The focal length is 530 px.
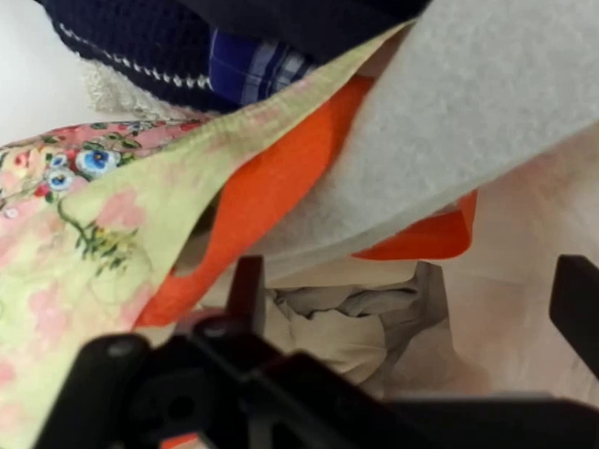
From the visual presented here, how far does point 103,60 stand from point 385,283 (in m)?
0.266

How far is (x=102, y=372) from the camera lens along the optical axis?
0.100 metres

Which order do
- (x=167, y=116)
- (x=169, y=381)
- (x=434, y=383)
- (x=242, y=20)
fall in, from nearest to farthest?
1. (x=169, y=381)
2. (x=242, y=20)
3. (x=167, y=116)
4. (x=434, y=383)

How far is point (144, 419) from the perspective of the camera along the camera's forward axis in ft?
0.362

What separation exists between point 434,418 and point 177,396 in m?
0.054

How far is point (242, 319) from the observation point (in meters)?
0.123

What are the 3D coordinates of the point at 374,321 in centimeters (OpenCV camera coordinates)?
(7.2, 9.3, 51.3)

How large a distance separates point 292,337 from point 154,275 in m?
0.321

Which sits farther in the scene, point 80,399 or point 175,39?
point 175,39

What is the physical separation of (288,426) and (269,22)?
0.651ft

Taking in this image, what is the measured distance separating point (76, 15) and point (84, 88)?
0.119m

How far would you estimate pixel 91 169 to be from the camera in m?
0.272

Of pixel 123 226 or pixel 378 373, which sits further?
pixel 378 373

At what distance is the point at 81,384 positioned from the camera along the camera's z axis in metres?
0.097

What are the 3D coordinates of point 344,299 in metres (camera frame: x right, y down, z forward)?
(0.041, 0.067, 0.481)

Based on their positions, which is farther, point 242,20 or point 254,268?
point 242,20

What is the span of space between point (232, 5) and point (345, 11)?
5.2 cm

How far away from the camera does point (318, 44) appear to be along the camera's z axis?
0.802 feet

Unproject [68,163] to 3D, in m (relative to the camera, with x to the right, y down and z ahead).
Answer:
(-0.119, -0.032, 0.276)

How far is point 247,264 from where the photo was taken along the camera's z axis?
14.8 cm

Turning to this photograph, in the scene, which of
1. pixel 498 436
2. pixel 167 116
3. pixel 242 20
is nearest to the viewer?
pixel 498 436

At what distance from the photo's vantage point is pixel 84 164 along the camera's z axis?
0.275m

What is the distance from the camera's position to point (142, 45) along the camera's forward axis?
0.998 ft
